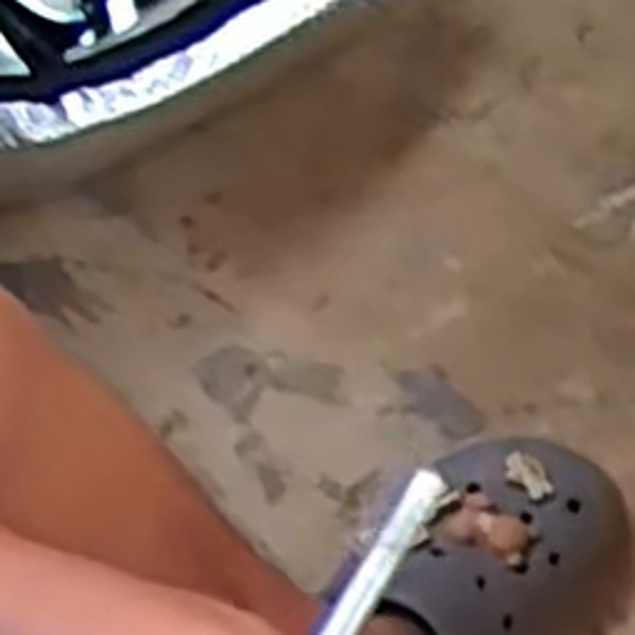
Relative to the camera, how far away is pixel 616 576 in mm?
806

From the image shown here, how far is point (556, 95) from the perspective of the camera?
3.063 ft

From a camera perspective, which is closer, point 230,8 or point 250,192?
point 230,8

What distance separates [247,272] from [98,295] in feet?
0.277

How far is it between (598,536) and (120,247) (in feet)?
0.982

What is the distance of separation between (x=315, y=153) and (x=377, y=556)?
58.4 cm

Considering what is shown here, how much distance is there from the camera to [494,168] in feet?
3.046

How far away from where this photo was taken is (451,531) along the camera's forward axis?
2.513 ft

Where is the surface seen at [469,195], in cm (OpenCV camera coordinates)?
(8.5, -6.9, 91.9)

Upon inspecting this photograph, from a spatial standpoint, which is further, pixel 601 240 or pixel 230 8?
pixel 601 240

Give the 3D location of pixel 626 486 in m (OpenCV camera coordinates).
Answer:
(0.161, 0.088, 0.844)

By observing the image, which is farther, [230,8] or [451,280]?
[451,280]

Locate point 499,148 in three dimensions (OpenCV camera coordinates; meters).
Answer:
(0.103, -0.096, 0.931)

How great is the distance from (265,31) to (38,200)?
0.508 feet

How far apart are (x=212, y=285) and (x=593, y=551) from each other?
0.247 m

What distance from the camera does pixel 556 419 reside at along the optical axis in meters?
0.860

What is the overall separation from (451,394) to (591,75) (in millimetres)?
216

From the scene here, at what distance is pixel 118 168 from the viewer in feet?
2.910

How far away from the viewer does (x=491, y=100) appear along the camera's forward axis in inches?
37.00

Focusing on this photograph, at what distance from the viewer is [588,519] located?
0.794m

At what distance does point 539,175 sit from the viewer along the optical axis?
92.5 cm
